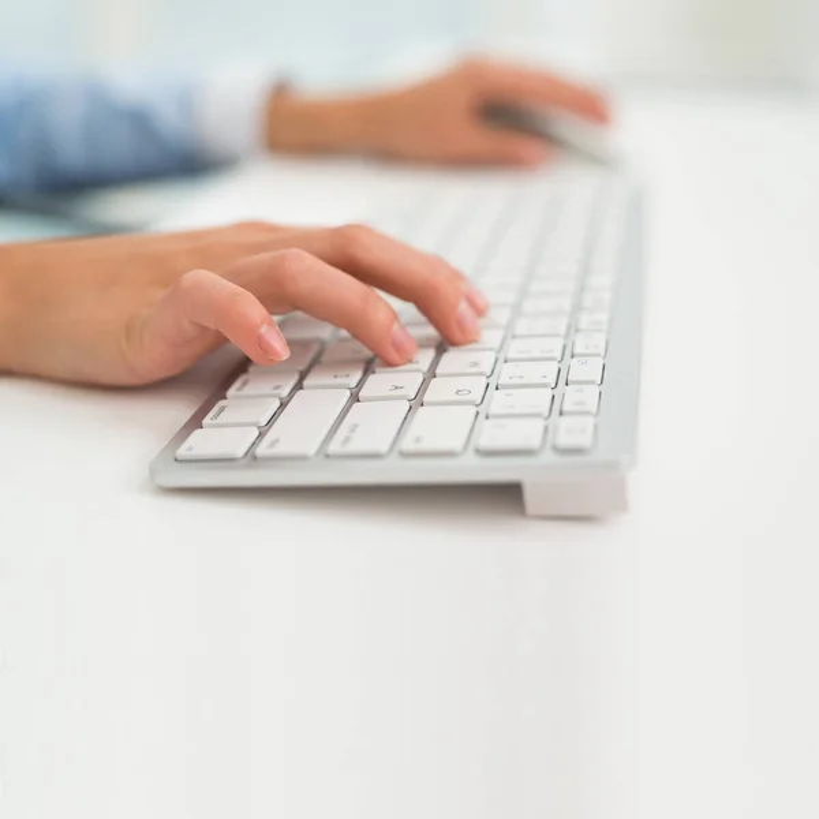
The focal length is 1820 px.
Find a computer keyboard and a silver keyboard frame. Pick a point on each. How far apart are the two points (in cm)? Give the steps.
Computer keyboard: pixel (459, 393), depth ≈ 51.3 cm
Silver keyboard frame: pixel (474, 468), depth ≈ 47.8 cm
Difference in the image plane ≈ 2.0 cm
Depth difference = 51.3 - 47.8 = 3.5 cm
Total distance = √(difference in the image plane² + depth difference²) = √(2.0² + 3.5²) = 4.0 cm
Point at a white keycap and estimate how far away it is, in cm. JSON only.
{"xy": [303, 423], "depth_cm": 50.8}
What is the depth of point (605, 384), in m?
0.512
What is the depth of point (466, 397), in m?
0.510
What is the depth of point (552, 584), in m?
0.458
